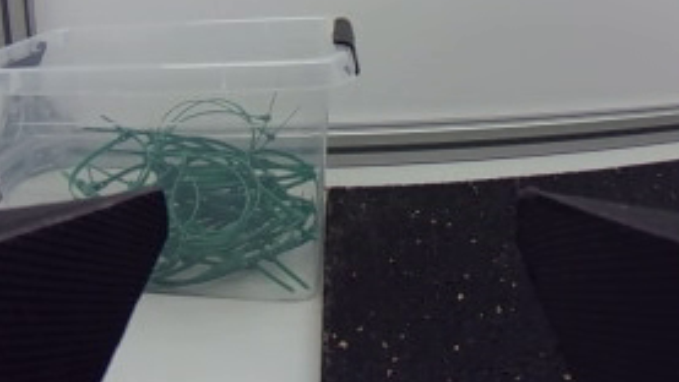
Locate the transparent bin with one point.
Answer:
(175,148)

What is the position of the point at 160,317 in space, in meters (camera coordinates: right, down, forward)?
(-0.123, 0.093, 0.371)

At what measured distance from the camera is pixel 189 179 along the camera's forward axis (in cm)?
34.2

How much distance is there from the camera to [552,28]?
59.5cm

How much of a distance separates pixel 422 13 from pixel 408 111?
0.379 ft

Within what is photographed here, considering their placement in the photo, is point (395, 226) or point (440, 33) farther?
point (440, 33)

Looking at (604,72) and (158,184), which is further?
(604,72)

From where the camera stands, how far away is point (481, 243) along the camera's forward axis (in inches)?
16.85

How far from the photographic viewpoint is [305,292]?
0.39m

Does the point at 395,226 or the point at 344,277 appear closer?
the point at 344,277

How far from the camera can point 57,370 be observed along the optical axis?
7.2 cm

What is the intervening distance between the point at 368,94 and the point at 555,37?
0.23 meters

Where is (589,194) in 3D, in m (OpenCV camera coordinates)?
(0.230, 0.012, 0.482)

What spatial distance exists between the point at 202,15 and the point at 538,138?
0.41 meters

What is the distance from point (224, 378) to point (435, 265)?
172 millimetres

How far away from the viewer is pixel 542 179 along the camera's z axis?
519mm

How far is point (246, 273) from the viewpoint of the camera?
381 millimetres

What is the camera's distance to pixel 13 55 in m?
0.40
